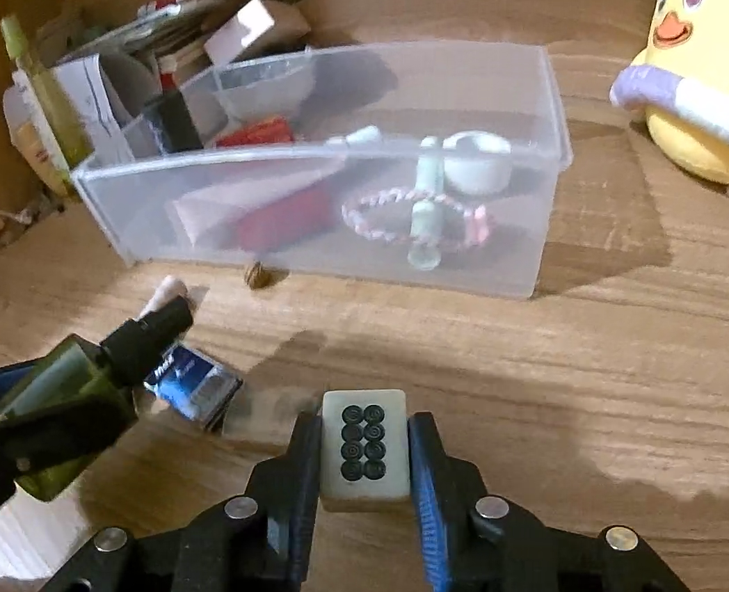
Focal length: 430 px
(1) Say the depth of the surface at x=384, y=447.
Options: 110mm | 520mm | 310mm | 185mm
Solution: 110mm
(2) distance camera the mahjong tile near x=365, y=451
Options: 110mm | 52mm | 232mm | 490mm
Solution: 110mm
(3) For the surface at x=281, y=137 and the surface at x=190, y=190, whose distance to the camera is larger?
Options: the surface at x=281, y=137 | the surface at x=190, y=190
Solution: the surface at x=281, y=137
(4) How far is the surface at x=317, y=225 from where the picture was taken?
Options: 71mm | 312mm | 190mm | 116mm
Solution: 190mm
